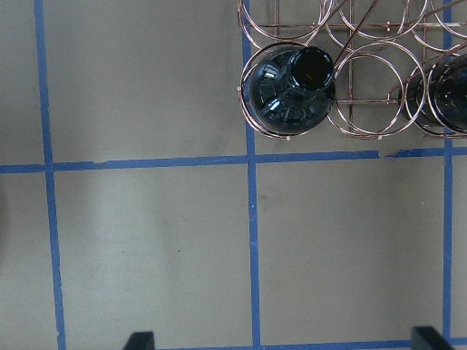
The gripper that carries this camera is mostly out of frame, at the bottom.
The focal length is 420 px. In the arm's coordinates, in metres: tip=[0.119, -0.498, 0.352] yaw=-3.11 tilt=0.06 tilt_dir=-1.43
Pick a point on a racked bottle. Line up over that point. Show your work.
Racked bottle: pixel (292, 86)
Spot straight below the gripper: (261, 222)
Error right in the picture ≈ 0.016 m
Error up in the picture ≈ 0.115 m
Picture right, in the arm's axes = (cos(yaw), sin(yaw)) = (cos(-3.11), sin(-3.11)) = (-1.000, -0.032)
Picture up, in the arm's axes = (-sin(yaw), cos(yaw)) = (0.032, -1.000)
Move = error right × picture right + error up × picture up = 0.016 × (-1.000, -0.032) + 0.115 × (0.032, -1.000) = (-0.012, -0.116) m
Target = tip + move = (0.119, -0.498) + (-0.012, -0.116) = (0.107, -0.614) m
Length of the move = √((-0.012)² + (-0.116)²) = 0.117 m
Lined up already (within 0.02 m)? 0.117 ≥ 0.02, so no
